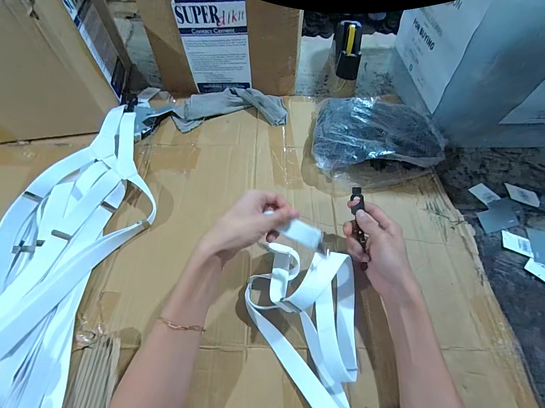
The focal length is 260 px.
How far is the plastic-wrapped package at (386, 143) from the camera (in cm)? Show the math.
Opposite edges: (311, 144), (445, 144)
Physical size across the view ~ 26.6 cm
Apparent size = 445 - 311 = 134 px
Distance from the camera = focal length * physical size / apparent size = 260 * 26.6 / 134 = 51.6 cm
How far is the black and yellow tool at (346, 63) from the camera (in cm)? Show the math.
Opposite edges: (350, 20), (340, 97)
Physical size across the view ~ 20.5 cm
Apparent size = sqrt((350 - 340)**2 + (97 - 20)**2) = 78 px
Distance from the camera = focal length * physical size / apparent size = 260 * 20.5 / 78 = 68.3 cm
